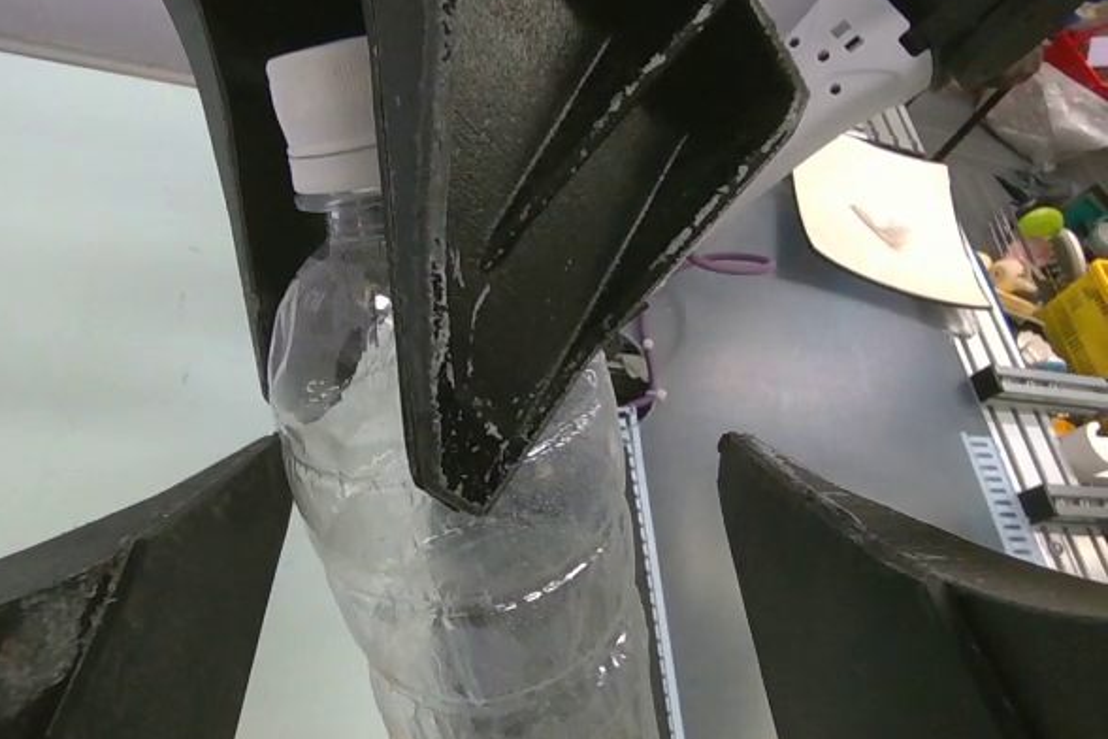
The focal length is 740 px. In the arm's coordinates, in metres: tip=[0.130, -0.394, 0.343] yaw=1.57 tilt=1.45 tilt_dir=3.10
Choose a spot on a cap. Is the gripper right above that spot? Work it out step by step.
Cap: pixel (323, 102)
Spot straight below the gripper: (502, 454)
Error right in the image ≈ -0.042 m
Error up in the image ≈ 0.020 m
Image right, in the arm's axes = (cos(yaw), sin(yaw)) = (cos(1.57), sin(1.57)) = (0.001, 1.000)
Image up, in the arm's axes = (-sin(yaw), cos(yaw)) = (-1.000, 0.001)
Move = error right × image right + error up × image up = -0.042 × (0.001, 1.000) + 0.020 × (-1.000, 0.001) = (-0.020, -0.042) m
Goal = tip + move = (0.130, -0.394) + (-0.020, -0.042) = (0.110, -0.436) m
Distance to move = √((-0.020)² + (-0.042)²) = 0.047 m
Lined up (within 0.02 m)? 0.047 ≥ 0.02, so no
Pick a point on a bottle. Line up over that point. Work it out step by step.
Bottle: pixel (498, 626)
Spot straight below the gripper: (502, 454)
Error right in the image ≈ -0.002 m
Error up in the image ≈ -0.035 m
Image right, in the arm's axes = (cos(yaw), sin(yaw)) = (cos(1.57), sin(1.57)) = (0.001, 1.000)
Image up, in the arm's axes = (-sin(yaw), cos(yaw)) = (-1.000, 0.001)
Move = error right × image right + error up × image up = -0.002 × (0.001, 1.000) + (-0.035) × (-1.000, 0.001) = (0.035, -0.002) m
Goal = tip + move = (0.130, -0.394) + (0.035, -0.002) = (0.165, -0.396) m
Distance to move = √(0.035² + (-0.002)²) = 0.035 m
Lined up to begin with (within 0.02 m)? 0.035 ≥ 0.02, so no
